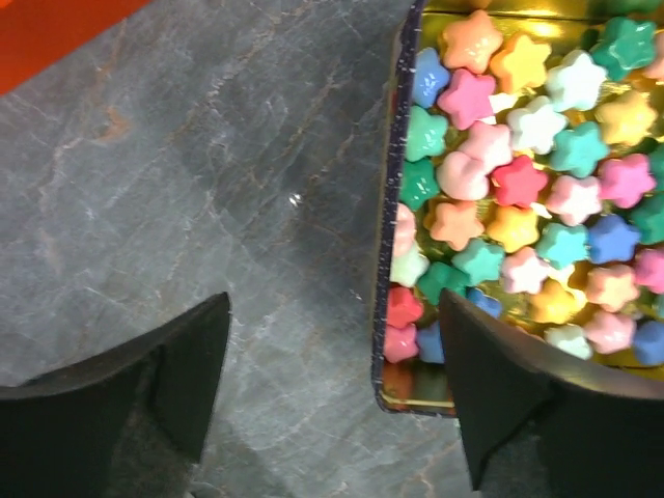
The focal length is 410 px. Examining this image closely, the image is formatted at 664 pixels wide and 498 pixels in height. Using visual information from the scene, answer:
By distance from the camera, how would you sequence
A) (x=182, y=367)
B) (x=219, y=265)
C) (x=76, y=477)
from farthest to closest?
(x=219, y=265) → (x=182, y=367) → (x=76, y=477)

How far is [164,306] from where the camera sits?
0.730 ft

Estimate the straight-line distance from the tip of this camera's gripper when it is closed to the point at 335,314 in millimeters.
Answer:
75

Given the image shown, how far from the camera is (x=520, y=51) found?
0.163m

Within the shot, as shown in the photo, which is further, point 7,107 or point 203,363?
point 7,107

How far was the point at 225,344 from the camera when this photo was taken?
0.138 meters

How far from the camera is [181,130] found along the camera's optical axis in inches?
7.56

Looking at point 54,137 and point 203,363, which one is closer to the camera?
point 203,363

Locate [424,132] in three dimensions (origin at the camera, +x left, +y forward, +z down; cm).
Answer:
(-3.7, 17.5, -5.1)

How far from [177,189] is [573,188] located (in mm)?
186

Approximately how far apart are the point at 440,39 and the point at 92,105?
161mm

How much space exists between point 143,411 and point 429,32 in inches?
6.84

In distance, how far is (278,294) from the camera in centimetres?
21.9

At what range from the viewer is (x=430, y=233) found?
0.643ft

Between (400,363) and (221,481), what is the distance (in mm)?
152

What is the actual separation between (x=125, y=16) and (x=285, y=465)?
0.261 meters

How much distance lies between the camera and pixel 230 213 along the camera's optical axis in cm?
20.5

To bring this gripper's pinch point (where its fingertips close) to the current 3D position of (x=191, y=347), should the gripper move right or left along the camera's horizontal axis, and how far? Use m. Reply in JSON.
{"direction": "left", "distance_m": 0.037}

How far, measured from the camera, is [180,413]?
3.88 inches

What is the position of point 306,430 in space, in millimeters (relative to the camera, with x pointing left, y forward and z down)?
(19, 249, 110)

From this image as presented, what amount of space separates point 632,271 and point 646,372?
6.0 centimetres

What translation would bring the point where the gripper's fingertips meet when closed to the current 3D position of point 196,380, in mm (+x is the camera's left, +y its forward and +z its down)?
(37, -40, 17)

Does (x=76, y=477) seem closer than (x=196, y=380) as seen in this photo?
Yes

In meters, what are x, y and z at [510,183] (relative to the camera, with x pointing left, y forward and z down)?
(-0.077, 0.180, -0.030)

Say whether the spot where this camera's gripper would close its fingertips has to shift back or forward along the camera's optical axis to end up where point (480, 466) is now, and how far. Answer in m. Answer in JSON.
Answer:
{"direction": "back", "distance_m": 0.048}

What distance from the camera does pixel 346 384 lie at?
0.780ft

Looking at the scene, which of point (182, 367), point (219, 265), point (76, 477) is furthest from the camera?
point (219, 265)
